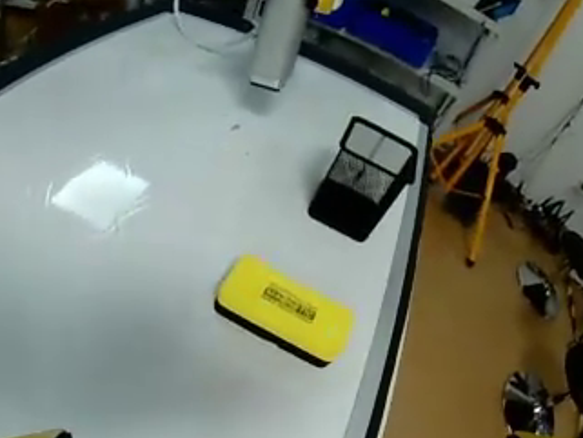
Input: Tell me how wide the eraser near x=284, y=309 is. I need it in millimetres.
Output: 52 mm
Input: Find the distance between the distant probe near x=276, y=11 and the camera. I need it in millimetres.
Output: 338 mm
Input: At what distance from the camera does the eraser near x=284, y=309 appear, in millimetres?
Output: 307 mm
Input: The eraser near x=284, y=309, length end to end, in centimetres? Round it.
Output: 11 cm
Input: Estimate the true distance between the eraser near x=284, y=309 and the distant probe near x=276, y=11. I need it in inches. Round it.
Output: 12 in
